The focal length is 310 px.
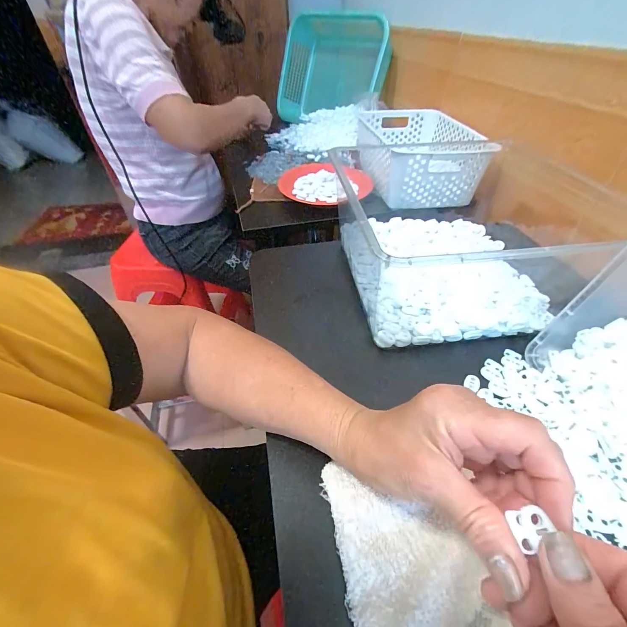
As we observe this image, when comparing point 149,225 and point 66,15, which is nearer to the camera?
point 66,15

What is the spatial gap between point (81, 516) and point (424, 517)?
23.0 cm

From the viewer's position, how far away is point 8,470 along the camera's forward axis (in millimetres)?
159

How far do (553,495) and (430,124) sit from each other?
85.0 centimetres

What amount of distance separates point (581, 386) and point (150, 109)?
81.1 centimetres

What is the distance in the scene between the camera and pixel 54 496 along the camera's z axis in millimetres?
171

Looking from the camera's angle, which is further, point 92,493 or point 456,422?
point 92,493

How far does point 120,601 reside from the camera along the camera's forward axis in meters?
0.173

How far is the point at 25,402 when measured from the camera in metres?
0.181

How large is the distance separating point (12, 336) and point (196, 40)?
2.799 ft

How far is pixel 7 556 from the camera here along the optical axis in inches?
5.72

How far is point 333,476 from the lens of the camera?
0.830 feet

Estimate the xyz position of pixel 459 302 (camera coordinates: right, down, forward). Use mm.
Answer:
(185, -13, 383)

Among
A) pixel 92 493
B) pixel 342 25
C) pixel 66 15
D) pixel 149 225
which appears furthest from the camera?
pixel 342 25

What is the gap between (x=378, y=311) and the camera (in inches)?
15.12

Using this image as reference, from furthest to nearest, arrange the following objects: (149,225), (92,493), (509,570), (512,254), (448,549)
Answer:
(149,225), (512,254), (448,549), (92,493), (509,570)

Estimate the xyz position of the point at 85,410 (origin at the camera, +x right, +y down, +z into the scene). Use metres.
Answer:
(-0.159, 0.069, 0.216)

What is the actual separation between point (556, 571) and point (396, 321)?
0.263m

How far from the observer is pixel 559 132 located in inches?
18.99

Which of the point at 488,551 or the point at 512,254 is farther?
the point at 512,254

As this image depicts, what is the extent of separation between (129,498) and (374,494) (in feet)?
0.579

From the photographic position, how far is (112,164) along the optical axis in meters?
0.754

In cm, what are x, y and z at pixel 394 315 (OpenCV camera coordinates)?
(10.3, 0.3, 38.3)
